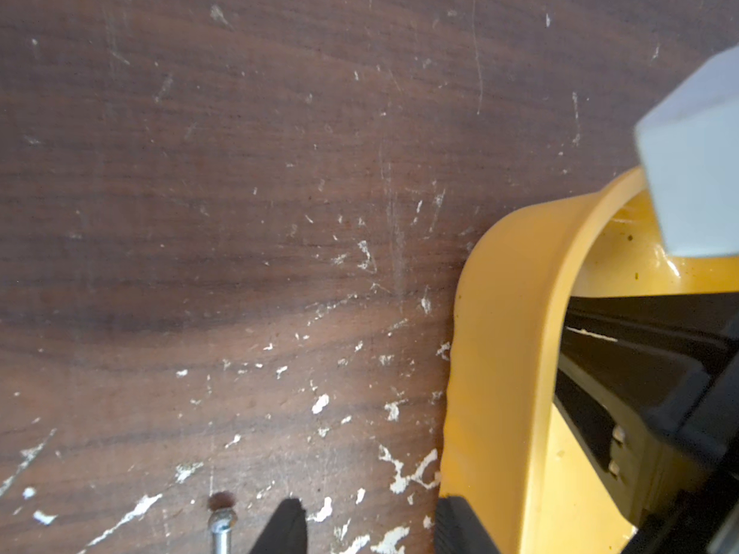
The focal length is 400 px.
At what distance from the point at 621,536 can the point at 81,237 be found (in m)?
0.294

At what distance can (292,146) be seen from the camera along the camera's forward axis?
0.465ft

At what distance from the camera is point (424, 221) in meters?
0.163

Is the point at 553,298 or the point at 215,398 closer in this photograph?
the point at 553,298

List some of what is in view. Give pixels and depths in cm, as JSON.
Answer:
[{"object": "loose screw", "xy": [222, 542], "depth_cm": 14.5}]

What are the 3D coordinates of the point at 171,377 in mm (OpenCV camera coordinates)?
(-67, 32, 134)

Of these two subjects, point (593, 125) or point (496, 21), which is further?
point (593, 125)

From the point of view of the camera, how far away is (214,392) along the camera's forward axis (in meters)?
0.140

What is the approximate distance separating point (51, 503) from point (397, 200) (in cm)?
15.1

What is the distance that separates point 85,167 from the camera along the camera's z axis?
0.120 metres

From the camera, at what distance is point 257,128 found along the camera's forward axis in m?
0.137

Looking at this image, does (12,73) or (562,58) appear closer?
(12,73)

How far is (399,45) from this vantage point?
0.499 ft

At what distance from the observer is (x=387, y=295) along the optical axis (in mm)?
160

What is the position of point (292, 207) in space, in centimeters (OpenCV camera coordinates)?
(-2.7, -2.3, 14.4)

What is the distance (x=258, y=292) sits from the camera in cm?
14.2

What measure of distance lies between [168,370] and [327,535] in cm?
9.0

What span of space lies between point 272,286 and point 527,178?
0.118m
